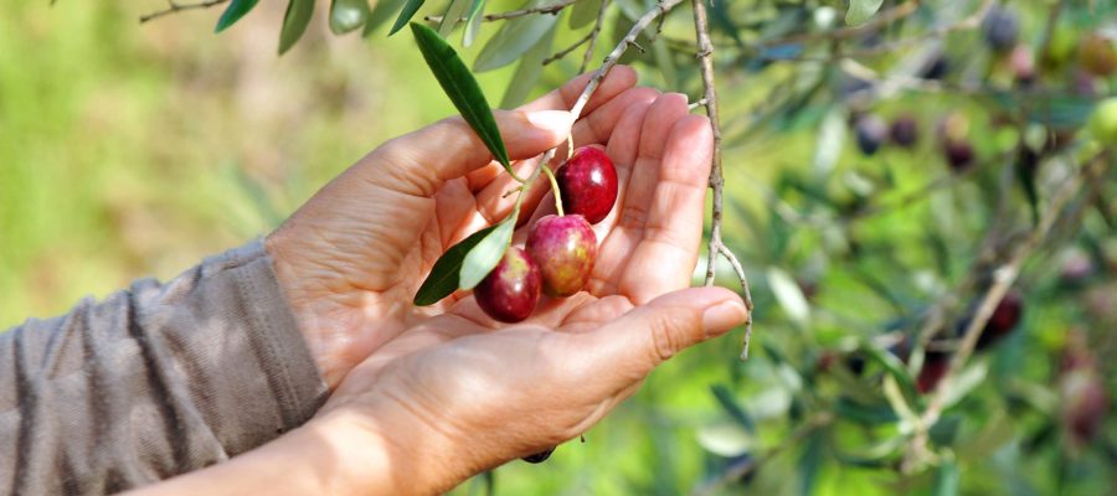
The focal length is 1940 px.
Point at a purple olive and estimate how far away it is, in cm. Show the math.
Position in the image: (562, 253)
Opposite edges: (561, 217), (565, 296)
Apparent span = √((565 − 561)² + (296 − 217)²) = 79 px
Actual span ≈ 2.4 cm
Depth = focal length × actual span ÷ apparent span = 1940 × 2.4 ÷ 79 = 58.9 cm
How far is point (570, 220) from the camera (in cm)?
58.9
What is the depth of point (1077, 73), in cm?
91.0
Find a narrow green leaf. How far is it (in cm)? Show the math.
Position in the image: (461, 89)
Opposite edges: (415, 22), (510, 171)
Apparent span = √((510 − 415)² + (171 − 22)²) = 177 px
Actual span ≈ 5.1 cm
Depth = focal length × actual span ÷ apparent span = 1940 × 5.1 ÷ 177 = 55.9 cm
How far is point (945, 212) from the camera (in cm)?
97.6
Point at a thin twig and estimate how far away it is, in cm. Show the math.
Position in the image: (998, 294)
Opposite edges: (906, 463), (1102, 153)
Apparent span = √((1102 − 906)² + (463 − 153)²) = 367 px
Actual span ≈ 14.1 cm
Depth = focal length × actual span ÷ apparent span = 1940 × 14.1 ÷ 367 = 74.5 cm
